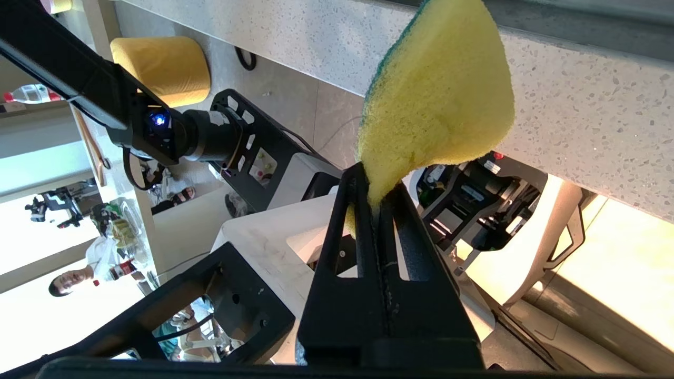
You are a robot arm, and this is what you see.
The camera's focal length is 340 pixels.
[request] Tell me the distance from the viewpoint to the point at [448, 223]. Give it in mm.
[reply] Maybe 1010mm.
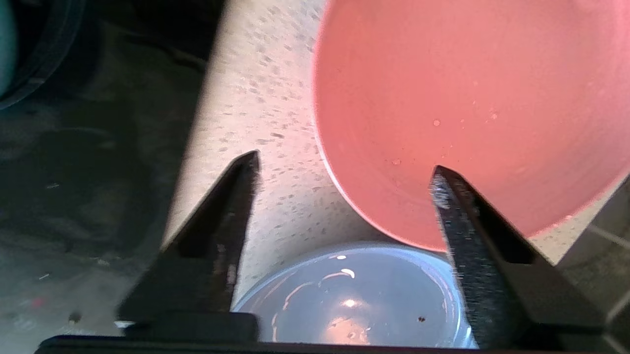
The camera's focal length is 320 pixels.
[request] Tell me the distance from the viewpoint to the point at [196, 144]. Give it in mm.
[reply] Maybe 182mm.
